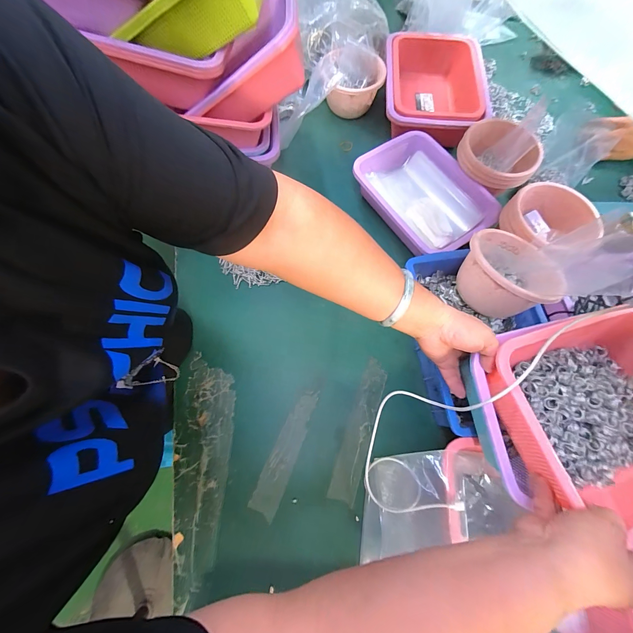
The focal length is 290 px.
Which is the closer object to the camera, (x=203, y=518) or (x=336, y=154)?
(x=203, y=518)

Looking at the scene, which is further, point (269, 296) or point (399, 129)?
point (399, 129)

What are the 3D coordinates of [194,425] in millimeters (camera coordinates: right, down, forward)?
(-202, 180, 473)

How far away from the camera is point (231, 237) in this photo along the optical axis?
0.758 feet

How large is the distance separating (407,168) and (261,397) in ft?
1.863

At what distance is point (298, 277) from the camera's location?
287 millimetres

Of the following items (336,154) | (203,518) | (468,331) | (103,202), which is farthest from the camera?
(336,154)

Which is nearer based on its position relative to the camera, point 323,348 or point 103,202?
point 103,202

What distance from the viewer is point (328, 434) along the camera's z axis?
0.482 metres

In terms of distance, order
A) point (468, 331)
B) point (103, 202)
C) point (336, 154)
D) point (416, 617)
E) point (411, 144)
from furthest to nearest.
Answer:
1. point (336, 154)
2. point (411, 144)
3. point (468, 331)
4. point (416, 617)
5. point (103, 202)

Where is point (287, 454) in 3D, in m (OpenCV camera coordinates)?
(-0.047, 0.224, 0.463)

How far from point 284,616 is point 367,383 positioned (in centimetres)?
34.1

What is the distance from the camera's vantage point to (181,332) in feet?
1.734

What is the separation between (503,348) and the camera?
1.023 feet

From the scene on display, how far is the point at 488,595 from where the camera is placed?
189mm

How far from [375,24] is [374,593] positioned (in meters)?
0.996

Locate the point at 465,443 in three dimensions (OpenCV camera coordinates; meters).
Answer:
(0.209, 0.178, 0.402)

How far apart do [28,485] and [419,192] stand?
26.75 inches

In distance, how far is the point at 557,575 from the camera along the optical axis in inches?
7.76

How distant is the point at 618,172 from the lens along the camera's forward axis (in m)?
0.658

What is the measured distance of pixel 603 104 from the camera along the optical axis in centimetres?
76.3

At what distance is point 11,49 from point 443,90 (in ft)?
2.901

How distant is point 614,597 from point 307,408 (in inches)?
14.35
